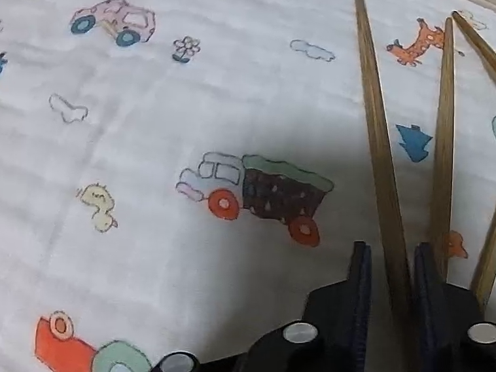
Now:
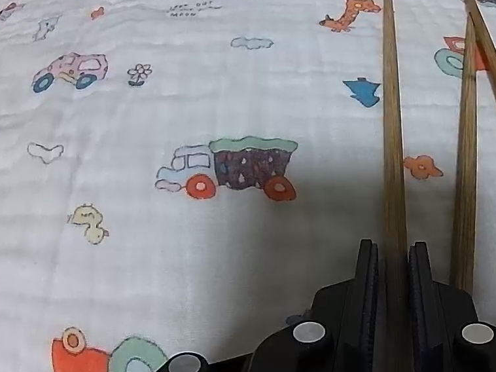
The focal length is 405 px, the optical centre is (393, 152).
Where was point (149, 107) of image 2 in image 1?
[187, 93]
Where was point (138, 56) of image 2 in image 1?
[189, 28]
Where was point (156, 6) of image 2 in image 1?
out of view
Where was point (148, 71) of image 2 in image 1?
[196, 48]
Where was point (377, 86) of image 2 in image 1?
[429, 140]
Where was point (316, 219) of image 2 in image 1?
[333, 273]
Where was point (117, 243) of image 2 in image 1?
[124, 239]
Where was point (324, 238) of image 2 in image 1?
hidden
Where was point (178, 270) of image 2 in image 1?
[182, 287]
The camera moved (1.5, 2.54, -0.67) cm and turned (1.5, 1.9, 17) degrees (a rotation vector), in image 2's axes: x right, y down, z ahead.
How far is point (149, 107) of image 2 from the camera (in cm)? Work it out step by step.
Same point in image 1: (187, 93)
Lens distortion: too large to triangulate
Depth ≈ 15.1 cm
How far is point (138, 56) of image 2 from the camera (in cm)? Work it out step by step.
Same point in image 1: (189, 28)
Lens distortion: too large to triangulate
Depth ≈ 16.9 cm
